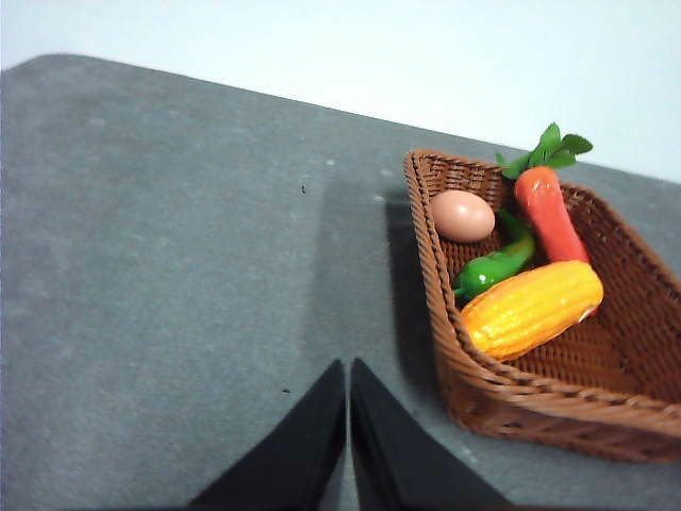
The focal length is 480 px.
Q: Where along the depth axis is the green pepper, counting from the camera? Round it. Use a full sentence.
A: The green pepper appears at a camera distance of 34 centimetres.
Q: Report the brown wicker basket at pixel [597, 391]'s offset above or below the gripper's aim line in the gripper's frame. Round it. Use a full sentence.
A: Measured in the wrist cam image, the brown wicker basket's vertical distance from the end effector's aim line is 7 centimetres down.
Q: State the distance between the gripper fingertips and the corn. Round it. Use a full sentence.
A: Measured from the fingertips, the corn is 21 centimetres away.
